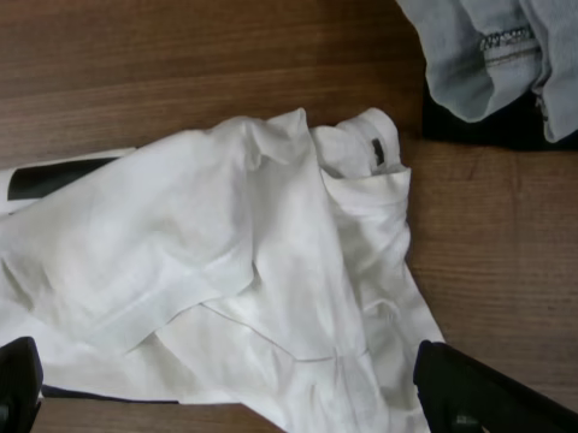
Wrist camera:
Operator: Where does the fabric @ [513, 47] lie vertically with respect to the gripper's line of approach, according to the wrist camera, in millimeters?
Robot: 68 mm up in the tool frame.
Operator: How far across, left or right, is the fabric @ [513, 47] from the jaws, in millimeters?
Robot: My estimate is 107 mm right.
Operator: Tell me the gap between the fingertips and the white cloth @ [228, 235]. Give it in millimeters.
Robot: 82 mm from the fingertips.
Operator: How far must the jaws travel forward to reach the level of the fabric @ [513, 47], in millimeters?
Robot: Around 93 mm to go.
